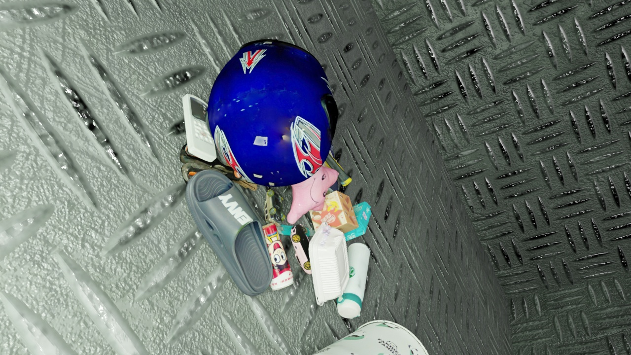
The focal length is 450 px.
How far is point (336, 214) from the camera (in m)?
1.153
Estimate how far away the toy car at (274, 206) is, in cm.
102.4
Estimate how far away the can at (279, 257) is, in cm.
94.2
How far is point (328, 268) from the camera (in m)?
1.060
